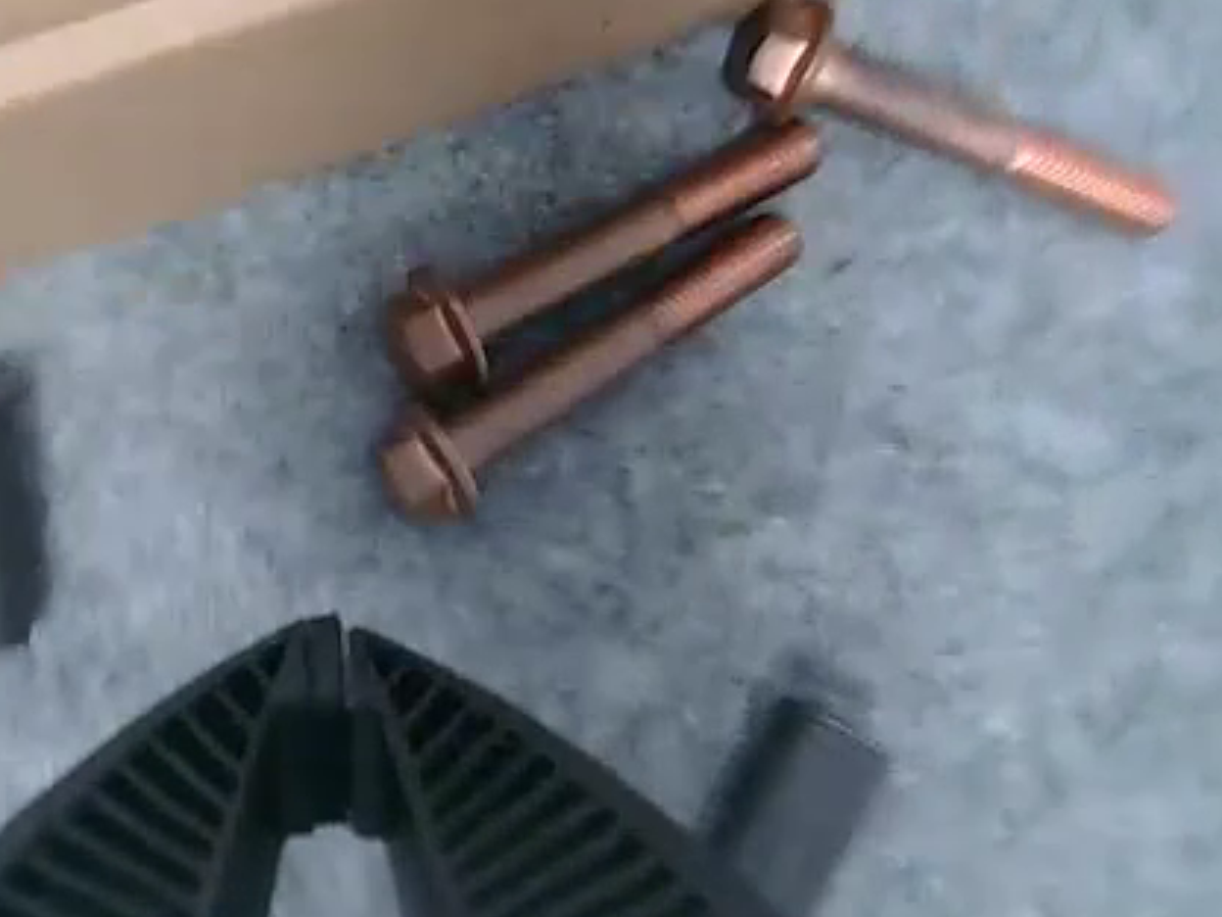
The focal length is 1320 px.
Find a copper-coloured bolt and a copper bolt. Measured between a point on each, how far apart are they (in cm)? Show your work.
Copper-coloured bolt: at (785, 63), depth ≈ 20.4 cm
Copper bolt: at (433, 459), depth ≈ 18.9 cm
Gap across the image ≈ 8.1 cm
Depth gap = 20.4 - 18.9 = 1.5 cm
Distance = √(gap across the image² + depth gap²) = √(8.1² + 1.5²) = 8.2 cm
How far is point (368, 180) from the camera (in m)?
0.21
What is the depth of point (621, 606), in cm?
20.5
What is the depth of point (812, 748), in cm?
19.2
